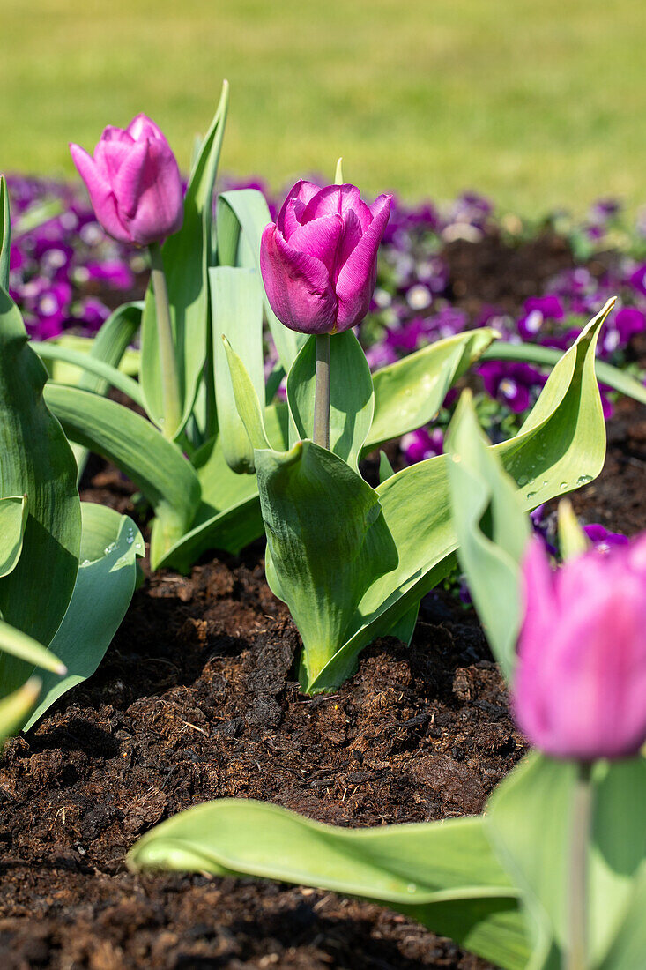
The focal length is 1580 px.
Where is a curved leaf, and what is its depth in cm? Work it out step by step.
Pixel: (523, 458)
Opposite edges: (311, 685), (611, 307)
Apparent span = sqrt((611 - 311)**2 + (685 - 307)**2) = 483 px
Real span ~ 19.1 cm
Distance = focal length * real span / apparent span = 1580 * 19.1 / 483 = 62.5 cm
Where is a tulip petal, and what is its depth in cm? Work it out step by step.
Pixel: (360, 269)
Opposite edges: (343, 330), (384, 195)
Apparent span = sqrt((384 - 343)**2 + (330 - 195)**2) = 141 px
Real span ~ 5.4 cm
Distance = focal length * real span / apparent span = 1580 * 5.4 / 141 = 60.5 cm
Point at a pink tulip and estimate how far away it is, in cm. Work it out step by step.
Pixel: (322, 257)
Opposite edges: (302, 332), (341, 185)
Apparent span = sqrt((341 - 302)**2 + (332 - 185)**2) = 152 px
Real span ~ 5.8 cm
Distance = focal length * real span / apparent span = 1580 * 5.8 / 152 = 60.3 cm
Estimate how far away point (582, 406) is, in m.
0.611
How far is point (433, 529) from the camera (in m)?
0.640
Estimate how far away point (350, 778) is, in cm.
64.2
